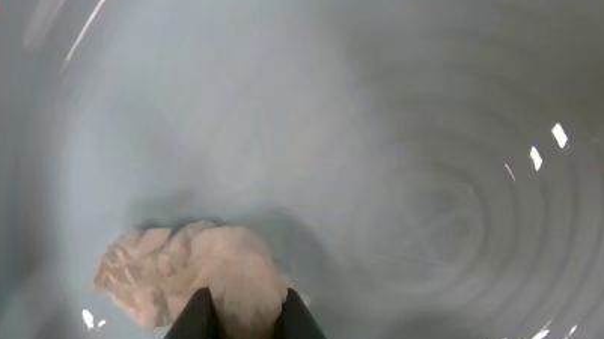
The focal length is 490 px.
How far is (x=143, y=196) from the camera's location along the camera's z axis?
10.0cm

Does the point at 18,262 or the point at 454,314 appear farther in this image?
the point at 454,314

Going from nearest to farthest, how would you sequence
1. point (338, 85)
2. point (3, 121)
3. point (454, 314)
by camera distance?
point (3, 121) → point (338, 85) → point (454, 314)

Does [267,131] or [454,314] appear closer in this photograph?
[267,131]

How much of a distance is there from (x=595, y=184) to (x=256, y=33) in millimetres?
84

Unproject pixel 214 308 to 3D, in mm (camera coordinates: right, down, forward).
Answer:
(-16, 24, 86)

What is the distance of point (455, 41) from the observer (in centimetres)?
10.1

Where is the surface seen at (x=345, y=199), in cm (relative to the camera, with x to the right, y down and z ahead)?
(0.9, 0.6, 10.8)

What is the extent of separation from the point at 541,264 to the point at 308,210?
0.190ft

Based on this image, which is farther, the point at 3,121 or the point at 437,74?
the point at 437,74

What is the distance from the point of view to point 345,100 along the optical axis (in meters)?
0.101

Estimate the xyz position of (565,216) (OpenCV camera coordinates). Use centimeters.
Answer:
(6.0, 1.0, 11.9)

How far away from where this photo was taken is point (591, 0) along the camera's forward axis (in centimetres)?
10.3

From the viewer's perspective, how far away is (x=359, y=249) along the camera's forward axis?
0.113 m

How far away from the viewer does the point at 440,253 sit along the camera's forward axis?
0.383 ft

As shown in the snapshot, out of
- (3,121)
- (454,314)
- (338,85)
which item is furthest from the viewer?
(454,314)

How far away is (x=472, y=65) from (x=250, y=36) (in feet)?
0.152

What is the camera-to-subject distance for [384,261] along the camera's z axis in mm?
115

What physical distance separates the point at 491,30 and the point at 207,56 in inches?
2.28

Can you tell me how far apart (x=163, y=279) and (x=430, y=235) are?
0.196ft

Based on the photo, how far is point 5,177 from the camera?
83 mm

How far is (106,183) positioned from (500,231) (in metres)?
0.088

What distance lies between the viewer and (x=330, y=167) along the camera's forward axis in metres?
0.106
